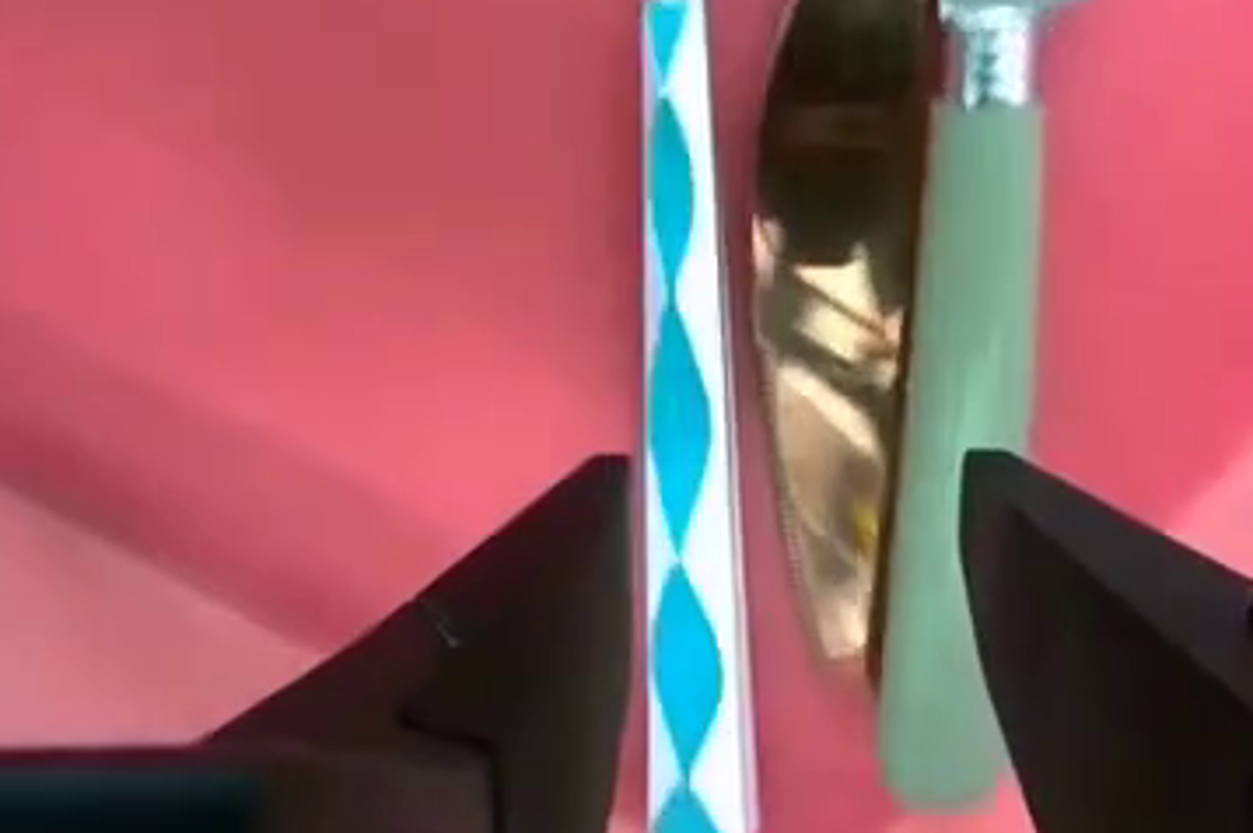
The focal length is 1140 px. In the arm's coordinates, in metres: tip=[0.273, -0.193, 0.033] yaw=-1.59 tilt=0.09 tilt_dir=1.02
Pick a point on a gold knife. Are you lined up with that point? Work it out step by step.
Gold knife: pixel (827, 362)
Going straight down, the gripper lands at: (818, 385)
Gap right in the image ≈ 0.001 m
Gap up in the image ≈ 0.003 m
Image right, in the arm's axes = (cos(yaw), sin(yaw)) = (cos(-1.59), sin(-1.59)) = (-0.019, -1.000)
Image up, in the arm's axes = (-sin(yaw), cos(yaw)) = (1.000, -0.019)
Move = gap right * image right + gap up * image up = 0.001 * (-0.019, -1.000) + 0.003 * (1.000, -0.019) = (0.003, -0.001) m
Target = tip + move = (0.273, -0.193) + (0.003, -0.001) = (0.276, -0.194) m
Length of the move = sqrt(0.003^2 + (-0.001)^2) = 0.003 m
Lined up (within 0.02 m)? 0.003 < 0.02, so yes
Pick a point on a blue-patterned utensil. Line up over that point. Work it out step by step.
Blue-patterned utensil: pixel (680, 397)
Going straight down, the gripper lands at: (818, 385)
Gap right in the image ≈ -0.017 m
Gap up in the image ≈ 0.000 m
Image right, in the arm's axes = (cos(yaw), sin(yaw)) = (cos(-1.59), sin(-1.59)) = (-0.019, -1.000)
Image up, in the arm's axes = (-sin(yaw), cos(yaw)) = (1.000, -0.019)
Move = gap right * image right + gap up * image up = -0.017 * (-0.019, -1.000) + 0.000 * (1.000, -0.019) = (0.000, 0.017) m
Target = tip + move = (0.273, -0.193) + (0.000, 0.017) = (0.273, -0.176) m
Length of the move = sqrt(0.000^2 + 0.017^2) = 0.017 m
Lined up before the move (within 0.02 m)? 0.017 < 0.02, so yes
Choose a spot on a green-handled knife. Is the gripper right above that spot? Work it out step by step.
Green-handled knife: pixel (957, 362)
Going straight down, the gripper lands at: (818, 385)
Gap right in the image ≈ 0.016 m
Gap up in the image ≈ 0.005 m
Image right, in the arm's axes = (cos(yaw), sin(yaw)) = (cos(-1.59), sin(-1.59)) = (-0.019, -1.000)
Image up, in the arm's axes = (-sin(yaw), cos(yaw)) = (1.000, -0.019)
Move = gap right * image right + gap up * image up = 0.016 * (-0.019, -1.000) + 0.005 * (1.000, -0.019) = (0.005, -0.016) m
Target = tip + move = (0.273, -0.193) + (0.005, -0.016) = (0.278, -0.209) m
Length of the move = sqrt(0.005^2 + (-0.016)^2) = 0.017 m
Lined up (within 0.02 m)? 0.017 < 0.02, so yes
